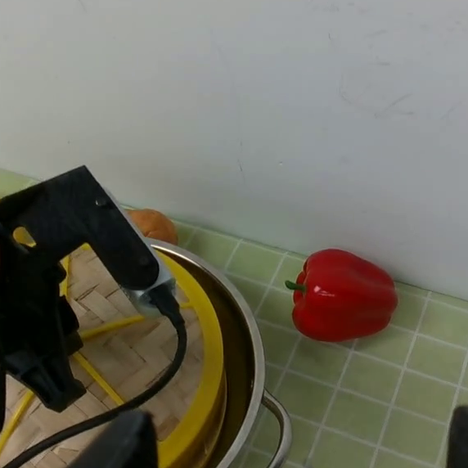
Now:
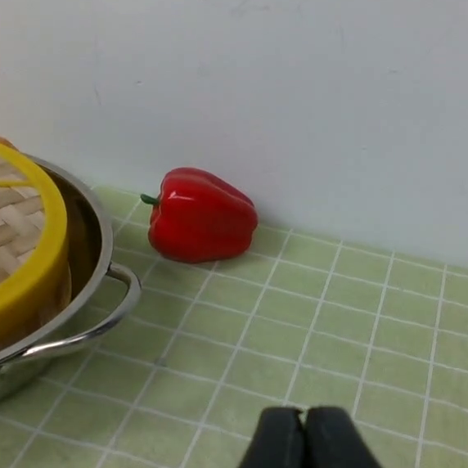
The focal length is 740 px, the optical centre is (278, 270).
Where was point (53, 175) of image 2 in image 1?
[204, 279]
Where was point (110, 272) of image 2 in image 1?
[264, 401]
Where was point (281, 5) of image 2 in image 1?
[428, 114]
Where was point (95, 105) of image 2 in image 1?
[238, 178]
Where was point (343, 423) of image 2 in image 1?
on the gripper
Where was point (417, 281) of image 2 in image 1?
out of view
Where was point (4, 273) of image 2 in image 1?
[174, 420]
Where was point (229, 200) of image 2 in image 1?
[370, 291]
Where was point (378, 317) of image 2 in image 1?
out of view
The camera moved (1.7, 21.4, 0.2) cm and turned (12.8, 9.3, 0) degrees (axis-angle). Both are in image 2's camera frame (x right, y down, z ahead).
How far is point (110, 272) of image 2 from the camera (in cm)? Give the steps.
Same point in image 1: (264, 401)
Lens distortion: small
With the camera's turn undone = (264, 401) rotated by (-12.8, -9.3, 0) degrees = (137, 586)
Parallax in y = 586 - 272 = 314 px
Pixels from centre = 586 - 270 = 316 px
Depth = (focal length × move down - pixels from centre × move ahead) / parallax = (740 × 21.4 - 316 × 0.2) / 314 = (15836 - 63.2) / 314 = 15772.8 / 314 = 50.2 cm
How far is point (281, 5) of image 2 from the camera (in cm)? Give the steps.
Same point in image 1: (428, 114)
Lens distortion: small
With the camera's turn undone = (428, 114) rotated by (-12.8, -9.3, 0) degrees = (304, 283)
Parallax in y = 283 - 5 = 278 px
Pixels from centre = 283 - 270 = 13 px
Depth = (focal length × move down - pixels from centre × move ahead) / parallax = (740 × 21.4 - 13 × 0.2) / 278 = (15836 - 2.6) / 278 = 15833.4 / 278 = 57.0 cm
